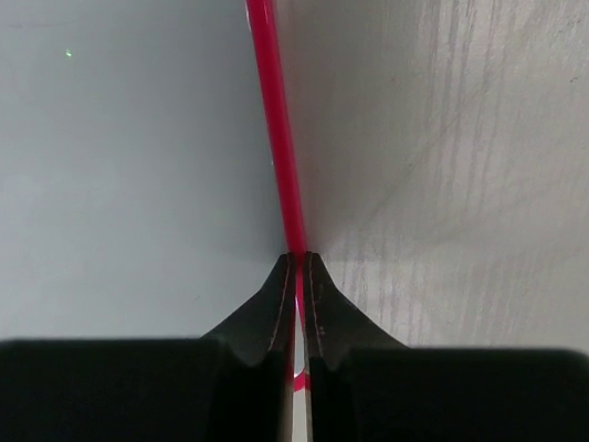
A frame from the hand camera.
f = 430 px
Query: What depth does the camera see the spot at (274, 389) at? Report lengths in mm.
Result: 55 mm
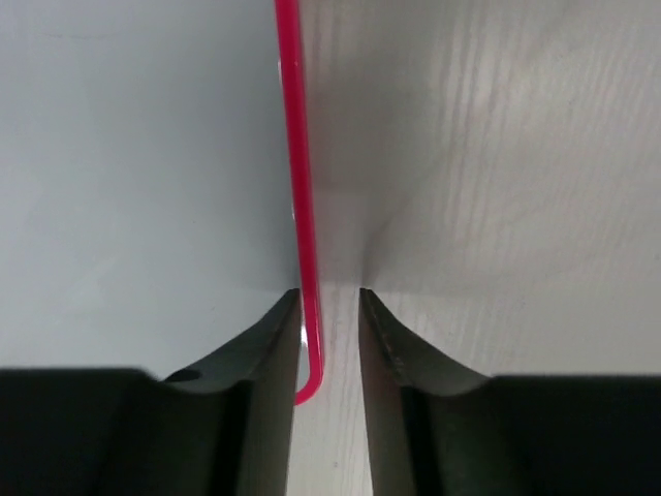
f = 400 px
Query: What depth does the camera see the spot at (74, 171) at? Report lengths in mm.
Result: 146 mm
